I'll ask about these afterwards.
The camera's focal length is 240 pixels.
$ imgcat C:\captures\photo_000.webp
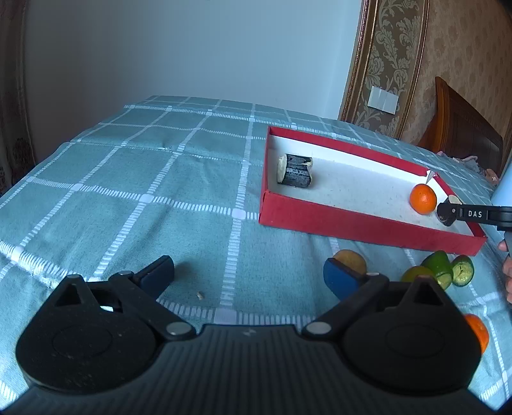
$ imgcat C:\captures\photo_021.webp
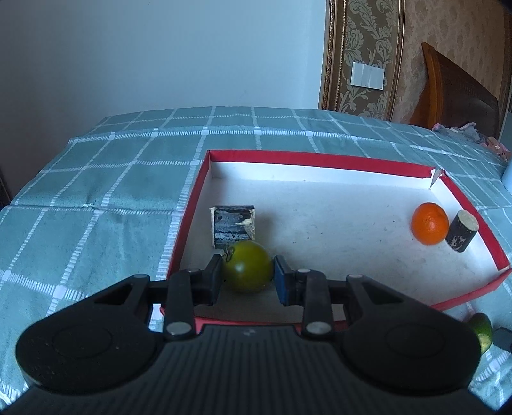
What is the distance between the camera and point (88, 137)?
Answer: 0.390 meters
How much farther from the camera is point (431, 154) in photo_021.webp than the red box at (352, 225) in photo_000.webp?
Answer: 0.202 meters
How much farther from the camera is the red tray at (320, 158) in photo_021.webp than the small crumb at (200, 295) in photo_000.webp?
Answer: 0.118 meters
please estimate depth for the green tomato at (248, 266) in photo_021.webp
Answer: 0.135 meters
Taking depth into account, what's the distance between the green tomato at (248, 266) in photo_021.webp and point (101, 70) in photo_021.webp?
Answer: 0.743 meters
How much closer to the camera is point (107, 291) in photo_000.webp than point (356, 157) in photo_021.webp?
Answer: 0.180 meters
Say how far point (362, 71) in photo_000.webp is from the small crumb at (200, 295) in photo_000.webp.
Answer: 0.923 meters
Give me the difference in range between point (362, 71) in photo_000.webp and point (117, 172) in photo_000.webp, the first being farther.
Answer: 0.481 meters
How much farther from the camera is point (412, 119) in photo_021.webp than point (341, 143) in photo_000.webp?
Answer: 0.615 meters
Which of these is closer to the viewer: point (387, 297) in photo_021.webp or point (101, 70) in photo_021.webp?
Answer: point (387, 297) in photo_021.webp
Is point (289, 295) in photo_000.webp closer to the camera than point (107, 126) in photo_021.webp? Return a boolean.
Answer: true
